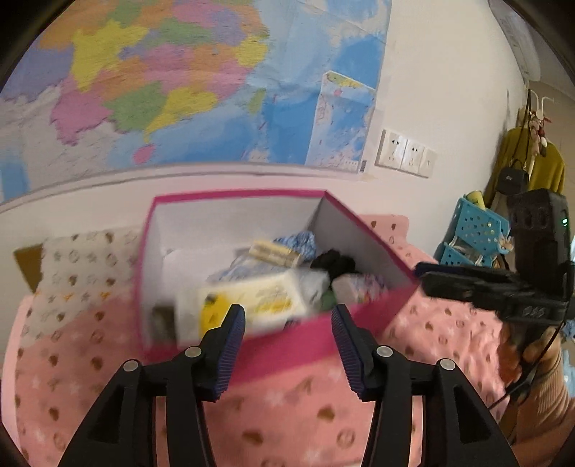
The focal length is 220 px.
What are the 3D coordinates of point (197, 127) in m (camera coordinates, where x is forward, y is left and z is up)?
(0.268, 0.133, 0.184)

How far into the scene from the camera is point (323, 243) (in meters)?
0.415

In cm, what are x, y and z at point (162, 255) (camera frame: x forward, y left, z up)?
(31.4, 20.1, -0.4)

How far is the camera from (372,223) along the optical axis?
19.73 inches

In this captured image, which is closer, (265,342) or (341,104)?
(265,342)

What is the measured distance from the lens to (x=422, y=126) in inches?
16.58

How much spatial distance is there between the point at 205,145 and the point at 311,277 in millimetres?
247

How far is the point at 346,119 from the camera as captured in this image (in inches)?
13.80

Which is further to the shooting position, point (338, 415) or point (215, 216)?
point (215, 216)

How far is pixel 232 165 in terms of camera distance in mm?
327

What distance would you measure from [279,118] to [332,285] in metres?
0.267

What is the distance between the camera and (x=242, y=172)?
34.2 centimetres

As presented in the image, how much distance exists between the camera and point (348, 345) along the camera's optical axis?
86mm

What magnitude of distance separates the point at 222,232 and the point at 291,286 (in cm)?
18.4

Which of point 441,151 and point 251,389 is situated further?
point 441,151

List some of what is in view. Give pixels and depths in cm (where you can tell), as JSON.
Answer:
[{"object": "large coloured map", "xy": [161, 79]}, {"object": "pink blanket", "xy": [305, 413], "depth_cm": 18.4}, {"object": "small black bag", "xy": [512, 178]}, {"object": "yellow garment", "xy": [546, 165]}]

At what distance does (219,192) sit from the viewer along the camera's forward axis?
312 mm

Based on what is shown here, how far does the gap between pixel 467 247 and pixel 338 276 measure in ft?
2.721
